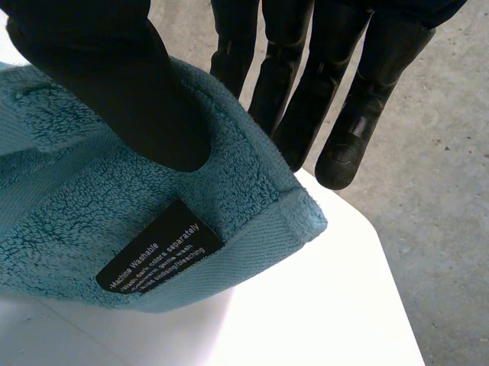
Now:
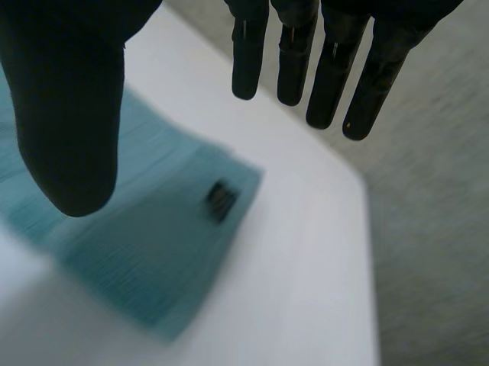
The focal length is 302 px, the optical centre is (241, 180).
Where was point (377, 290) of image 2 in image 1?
hidden
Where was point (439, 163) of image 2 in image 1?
[446, 203]
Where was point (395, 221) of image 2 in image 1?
[407, 264]
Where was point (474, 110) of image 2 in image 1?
[473, 151]
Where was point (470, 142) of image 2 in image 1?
[473, 181]
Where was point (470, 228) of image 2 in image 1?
[483, 266]
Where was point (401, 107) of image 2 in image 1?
[403, 150]
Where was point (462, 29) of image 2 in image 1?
[454, 77]
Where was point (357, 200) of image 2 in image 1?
[374, 248]
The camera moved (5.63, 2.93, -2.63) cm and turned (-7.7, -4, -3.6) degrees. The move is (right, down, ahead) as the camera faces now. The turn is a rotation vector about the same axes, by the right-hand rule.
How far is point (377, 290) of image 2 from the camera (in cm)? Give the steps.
Same point in image 1: hidden, so can't triangulate
Depth by eye: about 82.9 cm
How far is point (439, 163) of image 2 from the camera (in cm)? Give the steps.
Same point in image 1: (446, 203)
Lens distortion: small
Without the rotation = (446, 203) rotated by (7.7, 4, 3.6) degrees = (477, 177)
Parallax in x = 477 - 439 = 38 px
Pixels from centre = 477 - 241 = 236 px
Depth = (focal length * move right - pixels from centre * move ahead) / parallax = (302 * 5.63 - 236 * (-2.63)) / 38 = (1700.26 - (-620.68)) / 38 = 2320.94 / 38 = 61.1 cm
